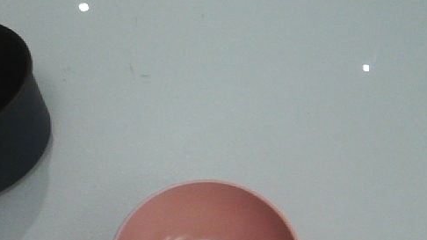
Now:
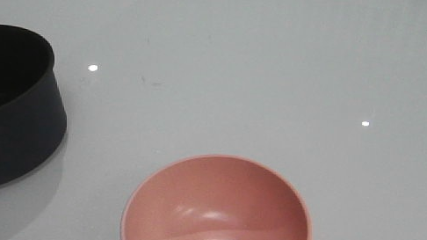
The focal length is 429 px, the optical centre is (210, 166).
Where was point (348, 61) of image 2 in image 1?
[347, 54]
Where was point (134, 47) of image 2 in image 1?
[122, 30]
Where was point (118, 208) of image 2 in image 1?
[106, 227]
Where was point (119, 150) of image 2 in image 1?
[107, 159]
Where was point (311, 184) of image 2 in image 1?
[302, 203]
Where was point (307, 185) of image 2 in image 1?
[299, 204]
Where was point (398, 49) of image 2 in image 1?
[400, 41]
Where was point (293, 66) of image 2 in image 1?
[290, 59]
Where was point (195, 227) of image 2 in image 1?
out of view
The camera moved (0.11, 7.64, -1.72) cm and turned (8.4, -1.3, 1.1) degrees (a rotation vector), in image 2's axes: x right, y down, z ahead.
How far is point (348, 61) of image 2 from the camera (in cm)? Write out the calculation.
In image 1: (347, 54)
Lens distortion: small
Without the rotation = (347, 54) rotated by (-8.4, 1.3, -1.1) degrees = (352, 116)
Disparity in y = 116 - 61 = 55 px
Pixels from centre = 116 - 166 = -50 px
Depth = (focal length * move down - pixels from centre * move ahead) / disparity = (429 * 7.64 - (-50) * (-1.72)) / 55 = (3277.56 - 86) / 55 = 3191.56 / 55 = 58.0 cm
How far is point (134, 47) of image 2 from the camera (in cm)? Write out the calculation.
In image 1: (122, 30)
Lens distortion: small
Without the rotation = (122, 30) rotated by (-8.4, 1.3, -1.1) degrees = (133, 99)
Disparity in y = 99 - 47 = 52 px
Pixels from centre = 99 - 166 = -67 px
Depth = (focal length * move down - pixels from centre * move ahead) / disparity = (429 * 7.64 - (-67) * (-1.72)) / 52 = (3277.56 - 115.24) / 52 = 3162.32 / 52 = 60.8 cm
